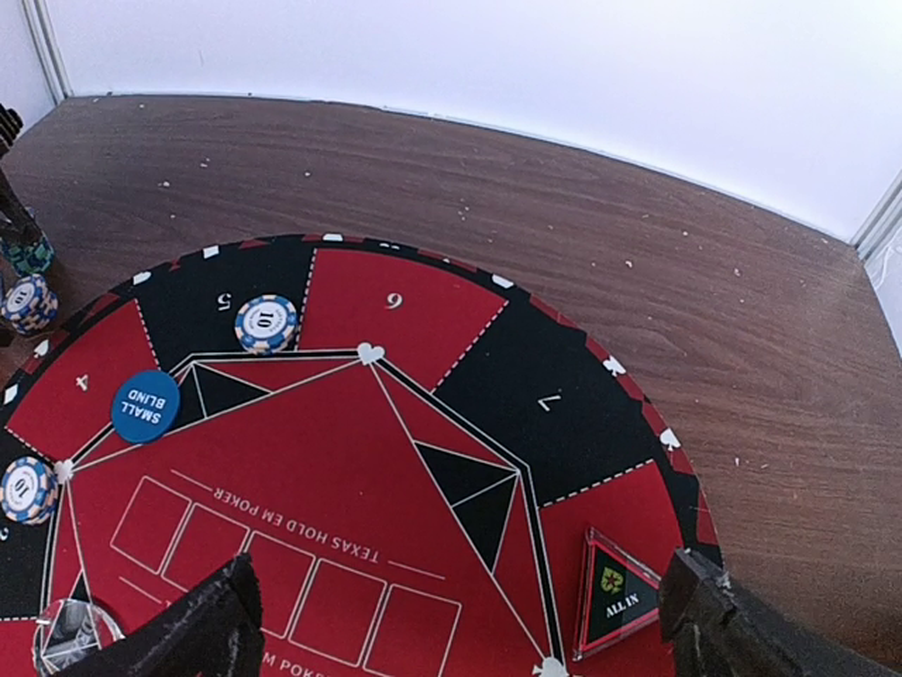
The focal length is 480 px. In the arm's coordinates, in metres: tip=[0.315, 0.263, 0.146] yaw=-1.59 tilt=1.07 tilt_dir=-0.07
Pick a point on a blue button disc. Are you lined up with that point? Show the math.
Blue button disc: pixel (145, 405)
Spot straight below the gripper: (443, 623)
Offset right in the picture ≈ -0.178 m
Offset up in the picture ≈ 0.103 m
Picture right, in the arm's axes = (cos(yaw), sin(yaw)) = (cos(-1.59), sin(-1.59)) = (-0.019, -1.000)
Picture up, in the arm's axes = (-sin(yaw), cos(yaw)) = (1.000, -0.019)
Move = offset right × picture right + offset up × picture up = -0.178 × (-0.019, -1.000) + 0.103 × (1.000, -0.019) = (0.106, 0.176) m
New position = tip + move = (0.315, 0.263) + (0.106, 0.176) = (0.421, 0.439) m
Length of the move = √(0.106² + 0.176²) = 0.205 m
Lined up (within 0.02 m)? 0.205 ≥ 0.02, so no
